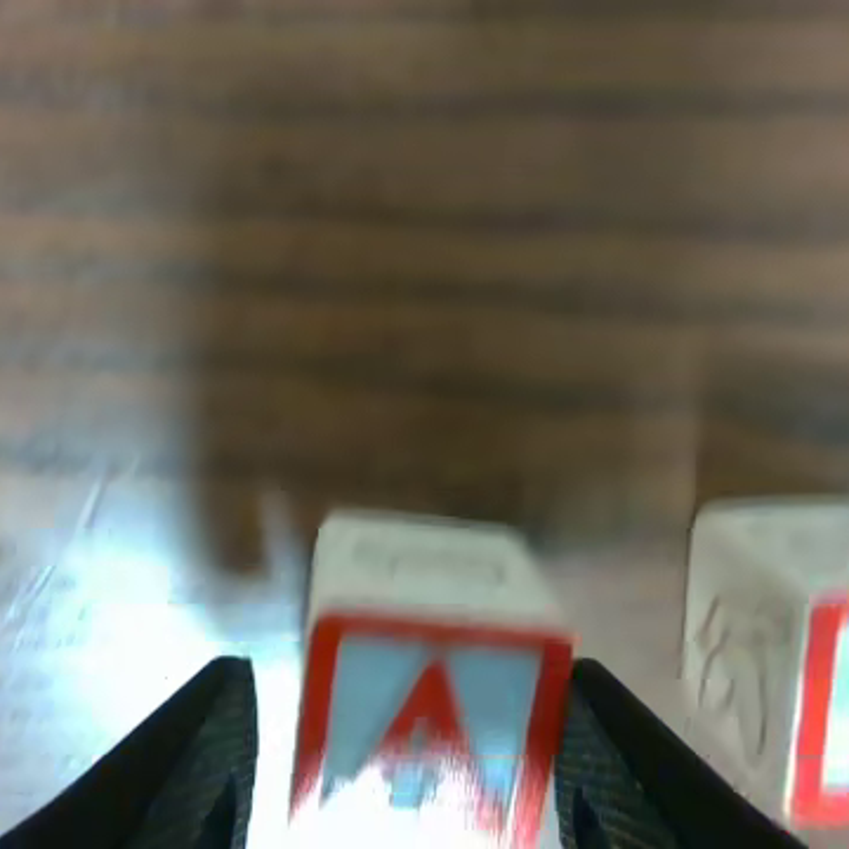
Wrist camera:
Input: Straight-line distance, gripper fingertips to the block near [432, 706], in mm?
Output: 12
